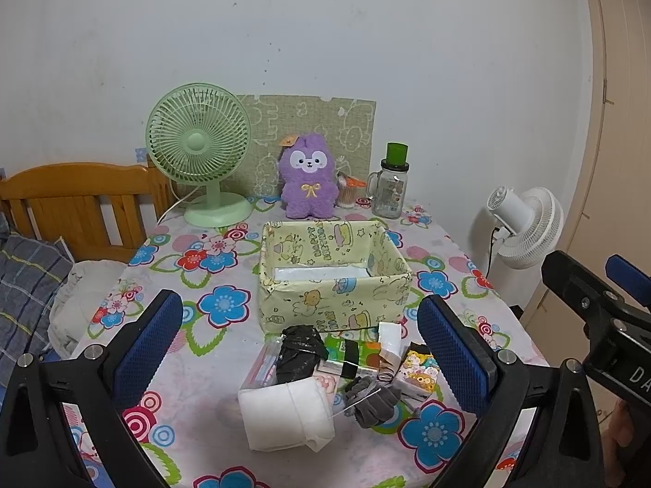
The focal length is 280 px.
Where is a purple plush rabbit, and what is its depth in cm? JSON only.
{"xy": [307, 165], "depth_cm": 67.9}
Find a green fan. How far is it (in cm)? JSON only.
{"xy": [199, 131], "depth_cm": 49.8}
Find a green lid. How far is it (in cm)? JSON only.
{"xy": [396, 154], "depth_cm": 64.0}
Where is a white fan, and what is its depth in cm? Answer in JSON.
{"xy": [531, 216], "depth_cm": 66.7}
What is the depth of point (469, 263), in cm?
51.9
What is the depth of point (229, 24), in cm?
59.8
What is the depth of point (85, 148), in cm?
69.3
